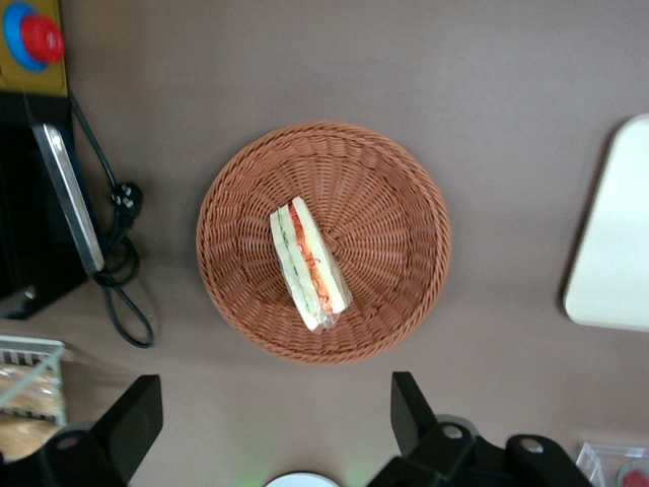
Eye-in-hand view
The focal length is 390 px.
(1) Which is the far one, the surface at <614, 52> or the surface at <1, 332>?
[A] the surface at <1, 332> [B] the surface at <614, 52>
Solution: A
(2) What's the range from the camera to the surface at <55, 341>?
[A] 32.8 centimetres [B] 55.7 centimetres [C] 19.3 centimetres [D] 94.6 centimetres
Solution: B
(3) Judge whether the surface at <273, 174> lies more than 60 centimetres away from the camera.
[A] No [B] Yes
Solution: A
